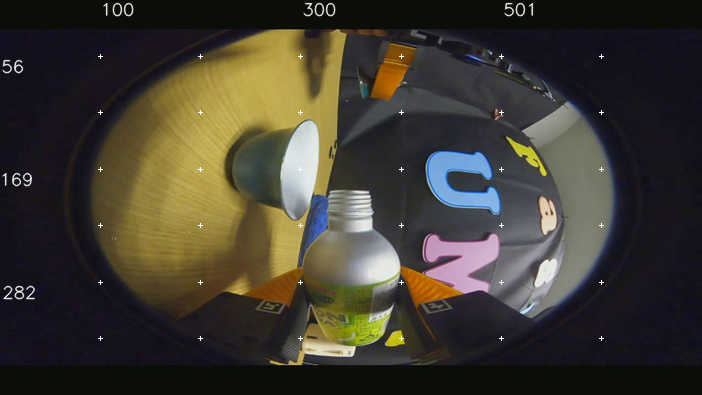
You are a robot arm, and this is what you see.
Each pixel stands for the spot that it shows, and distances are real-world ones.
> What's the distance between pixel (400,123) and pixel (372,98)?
My estimate is 15.4 centimetres.
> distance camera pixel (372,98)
Close to 53.9 centimetres.
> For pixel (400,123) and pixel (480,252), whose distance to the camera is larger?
Pixel (400,123), I'd say.
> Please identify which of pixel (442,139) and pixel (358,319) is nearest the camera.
Pixel (358,319) is closest.
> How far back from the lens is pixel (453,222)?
50.7 centimetres from the camera.
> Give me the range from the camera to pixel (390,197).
Depth: 57.8 centimetres.
